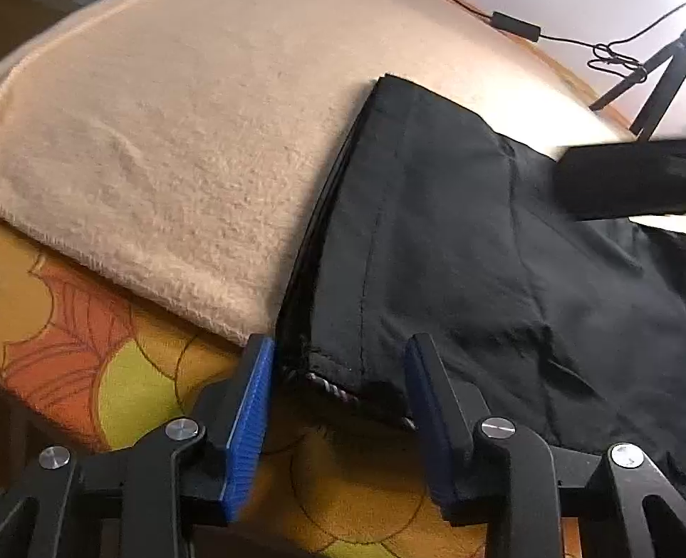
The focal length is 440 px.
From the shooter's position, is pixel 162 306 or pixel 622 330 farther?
pixel 622 330

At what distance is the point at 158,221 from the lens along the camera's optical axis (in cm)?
13.5

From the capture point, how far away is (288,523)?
0.340 ft

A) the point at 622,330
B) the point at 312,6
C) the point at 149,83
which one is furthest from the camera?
the point at 312,6

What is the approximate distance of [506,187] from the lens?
0.709ft

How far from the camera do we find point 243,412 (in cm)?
8.7

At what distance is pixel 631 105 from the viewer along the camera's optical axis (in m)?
0.517

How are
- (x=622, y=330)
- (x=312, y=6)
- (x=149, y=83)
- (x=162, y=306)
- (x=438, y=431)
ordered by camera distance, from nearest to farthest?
(x=438, y=431) → (x=162, y=306) → (x=149, y=83) → (x=622, y=330) → (x=312, y=6)

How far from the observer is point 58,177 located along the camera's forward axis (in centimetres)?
12.6

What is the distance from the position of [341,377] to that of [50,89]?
0.527 feet

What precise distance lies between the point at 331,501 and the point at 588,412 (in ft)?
0.360

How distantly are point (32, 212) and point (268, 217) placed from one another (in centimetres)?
8.3

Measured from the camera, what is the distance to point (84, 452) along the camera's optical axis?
0.097 meters

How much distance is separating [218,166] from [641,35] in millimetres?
594

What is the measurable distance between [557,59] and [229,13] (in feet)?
1.529

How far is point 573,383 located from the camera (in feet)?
0.519

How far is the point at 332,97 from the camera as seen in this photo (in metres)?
0.212

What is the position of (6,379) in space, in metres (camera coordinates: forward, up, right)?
(0.092, -0.030, -0.090)

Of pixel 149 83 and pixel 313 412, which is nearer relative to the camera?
pixel 313 412

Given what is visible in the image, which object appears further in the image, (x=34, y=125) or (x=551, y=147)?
(x=551, y=147)

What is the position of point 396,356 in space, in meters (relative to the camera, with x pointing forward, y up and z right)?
(0.130, -0.023, 0.016)

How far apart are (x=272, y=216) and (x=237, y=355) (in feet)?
0.176

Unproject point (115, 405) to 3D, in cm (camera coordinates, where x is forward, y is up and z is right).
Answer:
(10.3, -3.5, -6.0)
